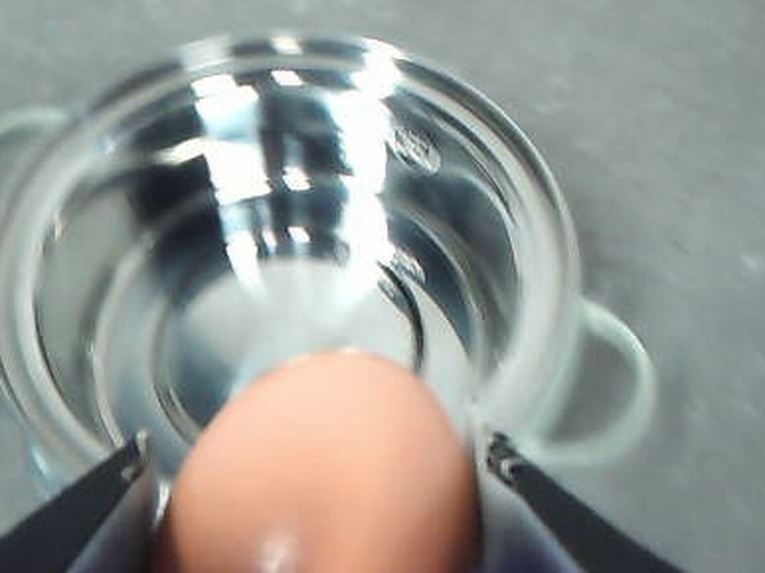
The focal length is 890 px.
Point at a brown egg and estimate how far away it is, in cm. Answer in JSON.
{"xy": [319, 546], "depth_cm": 10.2}
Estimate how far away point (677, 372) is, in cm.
47.4
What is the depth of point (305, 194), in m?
0.46
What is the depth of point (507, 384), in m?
0.34
